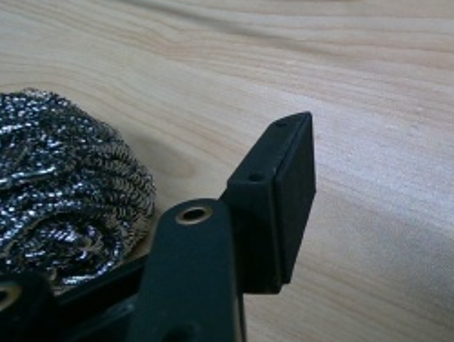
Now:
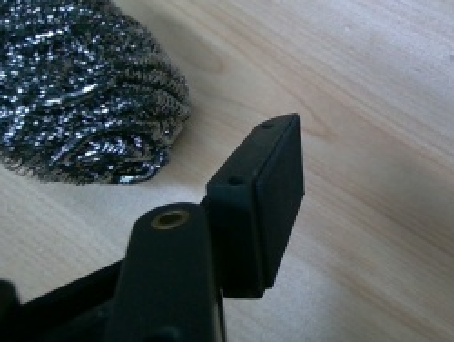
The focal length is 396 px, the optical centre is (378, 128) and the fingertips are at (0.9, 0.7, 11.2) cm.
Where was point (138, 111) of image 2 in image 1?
[94, 195]
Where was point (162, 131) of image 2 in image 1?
[118, 218]
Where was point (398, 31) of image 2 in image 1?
[360, 115]
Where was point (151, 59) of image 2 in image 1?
[115, 150]
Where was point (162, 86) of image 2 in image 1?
[124, 176]
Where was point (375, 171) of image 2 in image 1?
[351, 247]
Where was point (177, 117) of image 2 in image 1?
[136, 207]
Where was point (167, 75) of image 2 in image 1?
[131, 168]
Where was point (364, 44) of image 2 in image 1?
[328, 131]
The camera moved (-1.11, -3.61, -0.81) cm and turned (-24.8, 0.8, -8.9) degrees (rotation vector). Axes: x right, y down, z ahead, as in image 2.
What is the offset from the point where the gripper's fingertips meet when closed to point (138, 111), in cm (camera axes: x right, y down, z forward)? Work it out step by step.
Match in image 1: (94, 195)
Lens distortion: small
With the camera's turn undone = (94, 195) rotated by (24.8, -0.8, 8.9) degrees = (78, -28)
Parallax in y = -28 - 111 = -139 px
Pixels from centre = -28 - 128 = -156 px
Depth = (focal length * move down - pixels from centre * move ahead) / parallax = (396 * (-3.61) - (-156) * (-0.81)) / (-139) = (-1429.56 - 126.36) / (-139) = -1555.92 / (-139) = 11.2 cm
Right of the camera = (x - centre x) * depth / focal length = (138 - 378) * 11.2 / 396 = -6.8 cm
Down from the camera = (y - centre y) * depth / focal length = (111 - 128) * 11.2 / 396 = -0.5 cm
From the fingertips = (right, down, depth) - fingertips = (-6.8, -0.5, 11.2) - (0.9, 0.7, 11.2) = (-7.7, -1.2, 0.0) cm
Between the fingers? no
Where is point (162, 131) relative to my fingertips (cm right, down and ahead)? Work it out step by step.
Match in image 1: (118, 218)
Lens distortion: small
With the camera's turn undone = (118, 218) rotated by (24.8, -0.8, 8.9) degrees = (108, 1)
Parallax in y = 1 - 131 = -130 px
Pixels from centre = 1 - 128 = -127 px
Depth = (focal length * move down - pixels from centre * move ahead) / parallax = (396 * (-3.61) - (-127) * (-0.81)) / (-130) = (-1429.56 - 102.87) / (-130) = -1532.43 / (-130) = 11.8 cm
Right of the camera = (x - centre x) * depth / focal length = (162 - 378) * 11.8 / 396 = -6.4 cm
Down from the camera = (y - centre y) * depth / focal length = (131 - 128) * 11.8 / 396 = 0.1 cm
From the fingertips = (right, down, depth) - fingertips = (-6.4, 0.1, 11.8) - (0.9, 0.7, 11.2) = (-7.3, -0.6, 0.6) cm
Between the fingers? no
